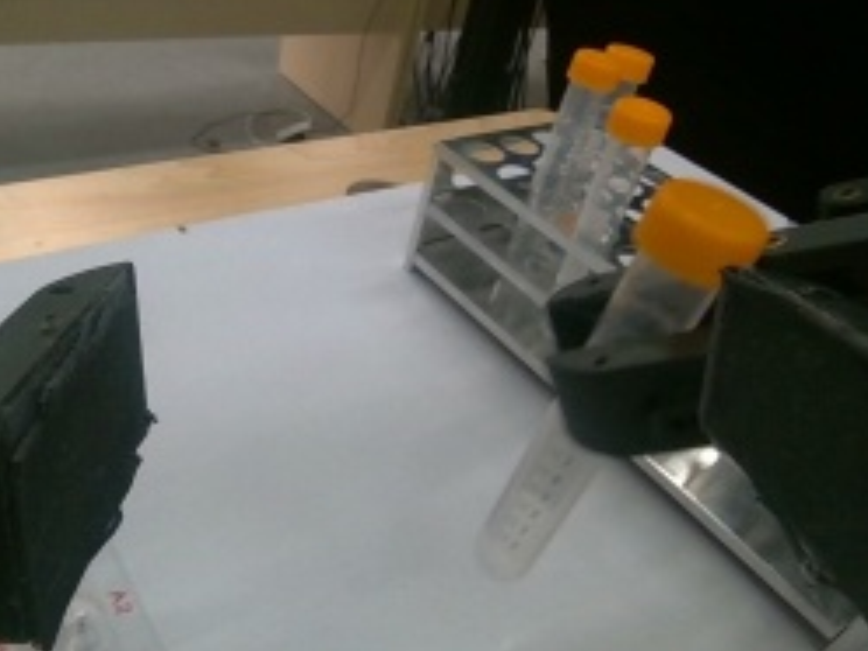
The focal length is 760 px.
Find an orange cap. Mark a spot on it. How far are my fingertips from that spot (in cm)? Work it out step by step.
Where the fingertips would meet: at (413, 310), depth ≈ 11.2 cm
Orange cap: at (698, 229), depth ≈ 13.2 cm
Ahead = object depth − fingertip depth = 13.2 − 11.2 = 2.0 cm
Right of the fingertips ≈ 5.2 cm
Down from the fingertips ≈ -1.4 cm
Distance = √(ahead² + right² + down²) = √(2.0² + 5.2² + (-1.4)²) = 5.7 cm
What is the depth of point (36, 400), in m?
0.071
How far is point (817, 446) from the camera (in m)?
0.081
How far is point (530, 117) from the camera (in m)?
0.651
